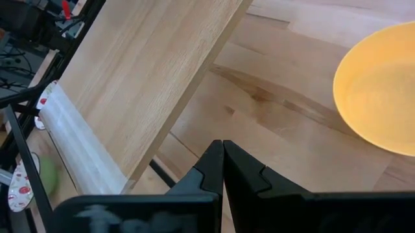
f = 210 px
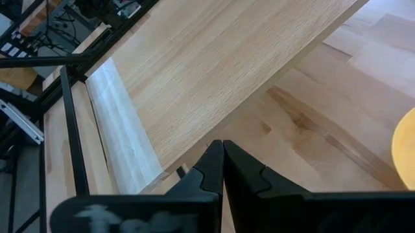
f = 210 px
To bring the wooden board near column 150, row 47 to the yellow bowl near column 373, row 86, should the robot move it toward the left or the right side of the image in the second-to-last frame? Right
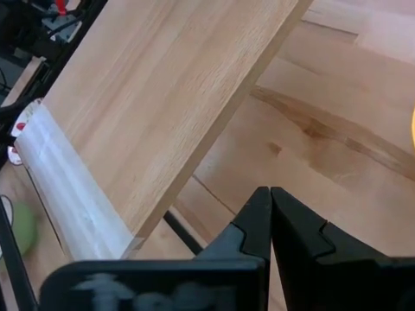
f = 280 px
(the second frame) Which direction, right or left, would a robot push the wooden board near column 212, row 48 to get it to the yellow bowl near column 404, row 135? Right
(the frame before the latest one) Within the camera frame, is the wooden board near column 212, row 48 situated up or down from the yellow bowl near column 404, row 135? Up
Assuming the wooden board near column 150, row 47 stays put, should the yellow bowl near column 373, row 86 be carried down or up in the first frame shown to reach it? Up
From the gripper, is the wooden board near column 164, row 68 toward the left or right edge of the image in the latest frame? Left
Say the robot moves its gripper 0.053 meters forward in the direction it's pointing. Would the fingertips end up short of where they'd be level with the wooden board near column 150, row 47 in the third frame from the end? Yes
